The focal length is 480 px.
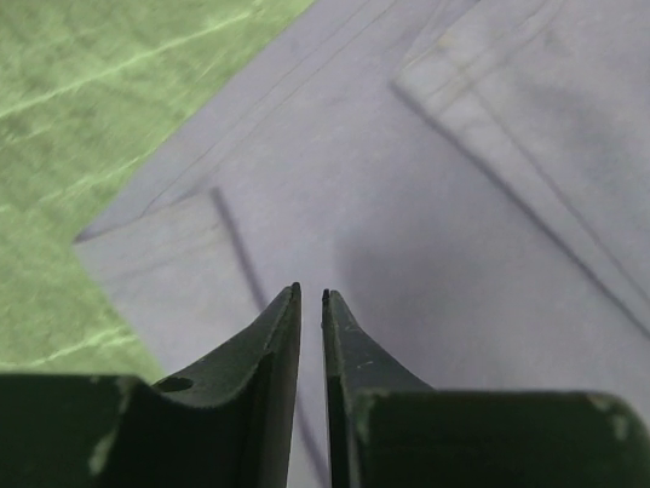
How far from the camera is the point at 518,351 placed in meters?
0.189

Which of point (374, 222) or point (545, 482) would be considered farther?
point (374, 222)

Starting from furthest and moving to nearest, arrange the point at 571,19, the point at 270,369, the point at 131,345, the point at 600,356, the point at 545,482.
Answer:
the point at 131,345 > the point at 600,356 > the point at 571,19 > the point at 270,369 > the point at 545,482

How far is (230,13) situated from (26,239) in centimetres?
13.0

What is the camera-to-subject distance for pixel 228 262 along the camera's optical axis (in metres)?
0.196

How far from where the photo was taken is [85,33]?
0.186 metres

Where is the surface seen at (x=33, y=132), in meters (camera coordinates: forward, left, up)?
(0.196, 0.121, 0.046)

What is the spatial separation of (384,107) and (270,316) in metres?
0.099

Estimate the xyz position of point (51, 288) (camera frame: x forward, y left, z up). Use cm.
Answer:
(20.8, 12.0, -2.0)

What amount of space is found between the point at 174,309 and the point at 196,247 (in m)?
0.029

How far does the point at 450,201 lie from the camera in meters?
0.181

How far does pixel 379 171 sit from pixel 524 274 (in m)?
0.069

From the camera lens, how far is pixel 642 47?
0.164 metres

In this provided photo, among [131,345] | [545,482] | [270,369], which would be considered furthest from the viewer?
[131,345]

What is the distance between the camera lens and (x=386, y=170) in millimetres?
182

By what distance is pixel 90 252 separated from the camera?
0.665 feet

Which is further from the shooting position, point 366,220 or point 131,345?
point 131,345

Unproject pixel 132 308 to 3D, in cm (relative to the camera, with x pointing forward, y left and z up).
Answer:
(20.5, 8.3, -2.8)

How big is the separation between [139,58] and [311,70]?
68mm

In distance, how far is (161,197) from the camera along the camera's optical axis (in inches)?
7.65

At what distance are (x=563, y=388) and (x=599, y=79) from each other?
0.392 feet

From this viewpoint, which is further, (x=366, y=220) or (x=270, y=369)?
(x=366, y=220)

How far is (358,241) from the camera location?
7.40 inches
